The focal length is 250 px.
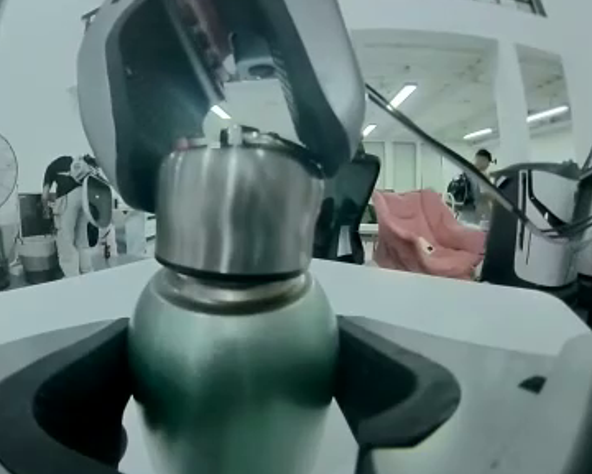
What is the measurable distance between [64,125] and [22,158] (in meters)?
0.849

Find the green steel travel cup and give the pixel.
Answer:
(229, 344)

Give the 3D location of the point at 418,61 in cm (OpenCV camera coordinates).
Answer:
(179.7, -225.5, 287.2)

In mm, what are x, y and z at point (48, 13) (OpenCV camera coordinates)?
(-3162, -3035, 1425)

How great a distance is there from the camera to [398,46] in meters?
2.532

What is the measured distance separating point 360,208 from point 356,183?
161 mm

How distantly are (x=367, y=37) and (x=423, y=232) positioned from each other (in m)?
1.925

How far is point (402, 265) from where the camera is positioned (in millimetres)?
1656

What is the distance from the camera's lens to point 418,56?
273.3 cm

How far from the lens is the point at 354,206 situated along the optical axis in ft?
4.525

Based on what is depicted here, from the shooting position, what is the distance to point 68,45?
6.303ft

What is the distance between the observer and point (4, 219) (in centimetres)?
155.9

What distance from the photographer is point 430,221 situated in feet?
6.448

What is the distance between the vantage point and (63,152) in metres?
2.343

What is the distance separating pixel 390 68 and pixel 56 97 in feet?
15.693
